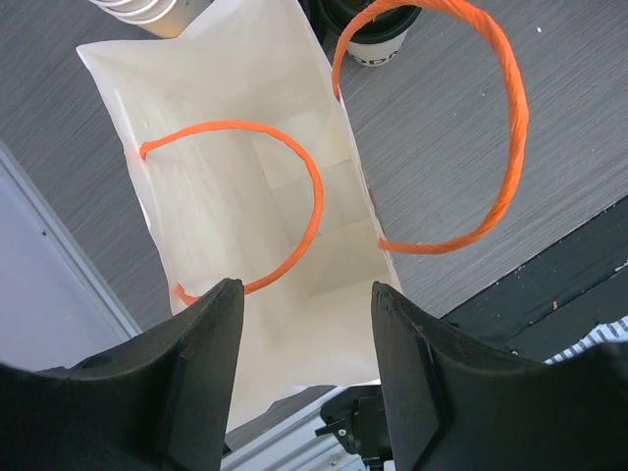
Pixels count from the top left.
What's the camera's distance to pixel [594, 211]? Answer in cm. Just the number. 40.0
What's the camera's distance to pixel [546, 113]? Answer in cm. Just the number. 39.7
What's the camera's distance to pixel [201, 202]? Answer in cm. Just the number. 25.5
